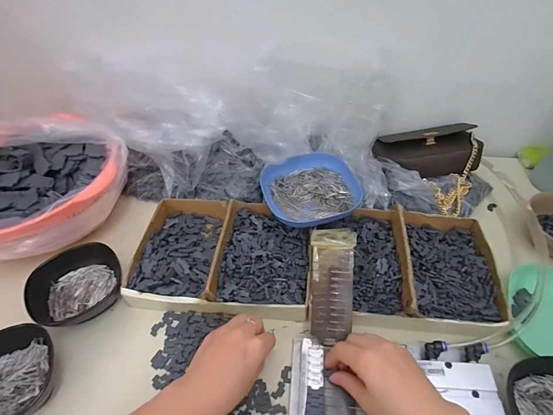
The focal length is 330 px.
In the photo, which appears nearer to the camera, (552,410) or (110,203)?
(552,410)

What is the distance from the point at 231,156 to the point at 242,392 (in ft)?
1.191

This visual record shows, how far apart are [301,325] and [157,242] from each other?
23.9 centimetres

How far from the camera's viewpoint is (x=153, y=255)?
1.556ft

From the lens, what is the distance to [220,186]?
54.0 centimetres

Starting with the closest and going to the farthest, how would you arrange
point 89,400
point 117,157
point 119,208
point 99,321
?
point 89,400 → point 99,321 → point 117,157 → point 119,208

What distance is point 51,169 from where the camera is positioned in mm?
503

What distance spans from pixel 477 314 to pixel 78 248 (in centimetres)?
53.3

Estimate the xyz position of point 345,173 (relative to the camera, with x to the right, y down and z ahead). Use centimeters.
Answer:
(11.1, -5.5, 52.3)

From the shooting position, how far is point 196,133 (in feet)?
1.575

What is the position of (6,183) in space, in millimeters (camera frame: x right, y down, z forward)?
(-375, -34, 484)

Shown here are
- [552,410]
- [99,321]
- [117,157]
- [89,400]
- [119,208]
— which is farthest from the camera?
[119,208]

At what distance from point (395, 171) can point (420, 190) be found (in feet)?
0.160

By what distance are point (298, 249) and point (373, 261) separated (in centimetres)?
10.6

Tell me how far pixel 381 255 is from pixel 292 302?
0.463ft

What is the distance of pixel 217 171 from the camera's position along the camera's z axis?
55.8 cm

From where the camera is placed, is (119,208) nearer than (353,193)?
No

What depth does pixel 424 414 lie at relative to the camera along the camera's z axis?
272mm

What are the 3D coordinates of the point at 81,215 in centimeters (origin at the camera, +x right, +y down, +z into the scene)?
(-26.2, 1.1, 46.2)

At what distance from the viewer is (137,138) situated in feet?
1.590

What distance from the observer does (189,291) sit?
0.436m

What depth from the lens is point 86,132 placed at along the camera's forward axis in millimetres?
513

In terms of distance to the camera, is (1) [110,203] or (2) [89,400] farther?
(1) [110,203]
